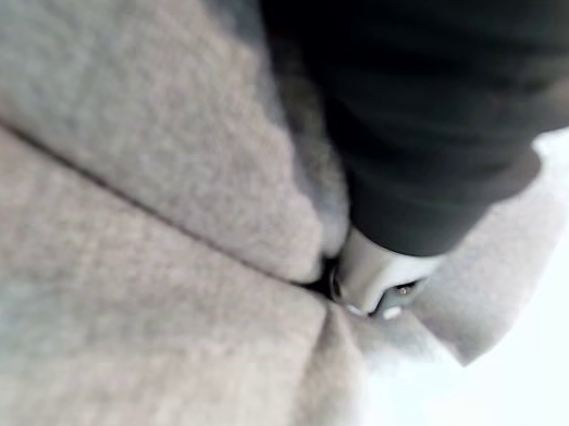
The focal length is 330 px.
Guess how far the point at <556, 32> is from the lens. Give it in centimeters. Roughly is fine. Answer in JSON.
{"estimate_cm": 5}
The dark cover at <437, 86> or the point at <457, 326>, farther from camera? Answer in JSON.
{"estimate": "point at <457, 326>"}
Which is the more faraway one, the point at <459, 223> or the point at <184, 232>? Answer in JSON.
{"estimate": "point at <459, 223>"}
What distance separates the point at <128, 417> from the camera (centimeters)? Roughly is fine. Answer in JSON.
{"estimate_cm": 5}
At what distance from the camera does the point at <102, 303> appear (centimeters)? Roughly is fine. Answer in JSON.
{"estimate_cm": 5}
